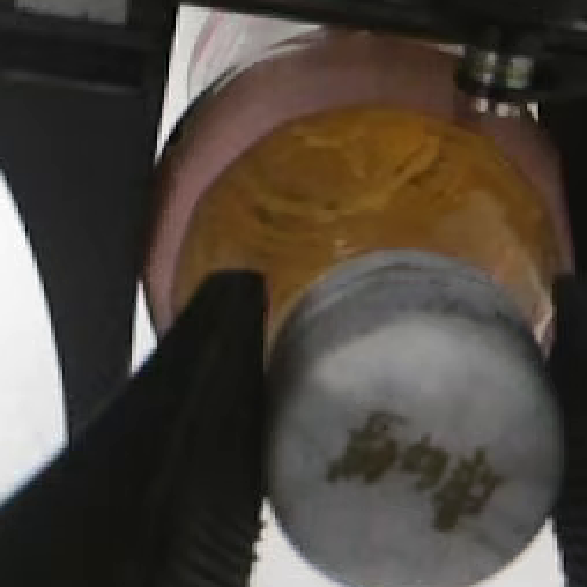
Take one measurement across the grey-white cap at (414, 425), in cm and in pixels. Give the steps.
True span ≈ 2.6 cm
Edge pixels: (269, 425), (560, 425)
Span in the image = 560 - 269 = 291 px
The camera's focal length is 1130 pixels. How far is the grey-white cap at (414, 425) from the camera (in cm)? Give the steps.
Depth = focal length * true span / span in the image = 1130 * 2.6 / 291 = 10.1 cm
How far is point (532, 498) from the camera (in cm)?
10.4
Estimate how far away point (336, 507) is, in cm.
10.2
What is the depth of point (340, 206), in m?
0.13
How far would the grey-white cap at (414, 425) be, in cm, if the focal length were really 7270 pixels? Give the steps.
Depth = focal length * true span / span in the image = 7270 * 2.6 / 291 = 65.0 cm
